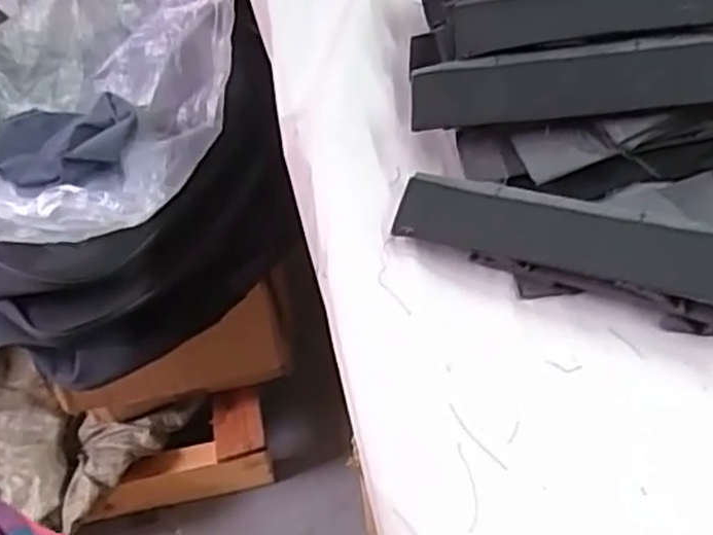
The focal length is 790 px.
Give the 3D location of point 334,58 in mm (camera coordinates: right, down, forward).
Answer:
(-16, -159, 587)

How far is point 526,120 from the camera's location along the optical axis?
462 mm

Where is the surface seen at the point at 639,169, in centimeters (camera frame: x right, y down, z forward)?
(16.5, -5.7, 45.5)

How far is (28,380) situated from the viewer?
1189mm

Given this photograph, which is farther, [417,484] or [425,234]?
[425,234]

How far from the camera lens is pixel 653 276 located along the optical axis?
403 millimetres

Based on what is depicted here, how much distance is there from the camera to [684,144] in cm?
45.5

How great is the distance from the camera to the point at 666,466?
365mm

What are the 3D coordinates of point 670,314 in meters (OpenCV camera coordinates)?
(0.162, 0.024, 0.406)

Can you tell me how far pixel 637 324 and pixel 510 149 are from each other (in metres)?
0.129

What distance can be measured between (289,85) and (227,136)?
377mm

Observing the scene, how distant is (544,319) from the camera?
424 mm

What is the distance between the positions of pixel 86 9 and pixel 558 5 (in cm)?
75.9

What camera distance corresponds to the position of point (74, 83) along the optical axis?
100.6 centimetres

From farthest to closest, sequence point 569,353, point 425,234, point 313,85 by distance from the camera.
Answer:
point 313,85, point 425,234, point 569,353

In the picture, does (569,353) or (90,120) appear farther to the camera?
(90,120)

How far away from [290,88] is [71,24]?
598 mm

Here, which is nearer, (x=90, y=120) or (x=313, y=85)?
(x=313, y=85)

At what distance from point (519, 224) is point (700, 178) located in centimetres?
11.3

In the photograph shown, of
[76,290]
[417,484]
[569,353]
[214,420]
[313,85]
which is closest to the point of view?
[417,484]

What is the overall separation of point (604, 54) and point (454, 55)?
9.0cm

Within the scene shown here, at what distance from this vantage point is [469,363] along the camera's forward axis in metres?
0.408

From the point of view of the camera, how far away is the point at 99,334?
88.0 cm
